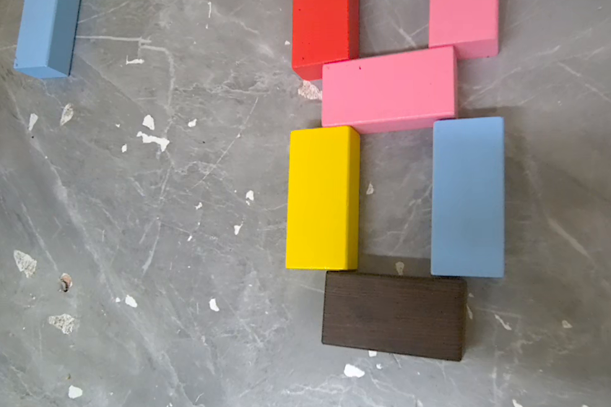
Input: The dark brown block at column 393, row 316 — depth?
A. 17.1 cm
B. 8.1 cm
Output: A.
